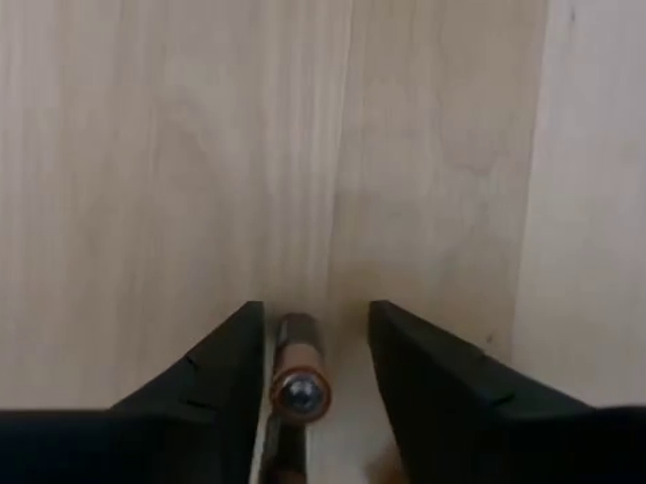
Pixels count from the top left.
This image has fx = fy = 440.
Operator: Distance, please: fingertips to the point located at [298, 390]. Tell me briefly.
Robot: I'd put it at 1.3 inches.
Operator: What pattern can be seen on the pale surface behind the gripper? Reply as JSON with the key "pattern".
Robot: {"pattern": "wood grain"}
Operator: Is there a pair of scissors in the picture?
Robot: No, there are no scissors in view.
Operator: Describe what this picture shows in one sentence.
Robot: Two black gripper fingers are on either side of a small cylindrical object with a shiny round end and a coppery rim, above a light wooden surface.
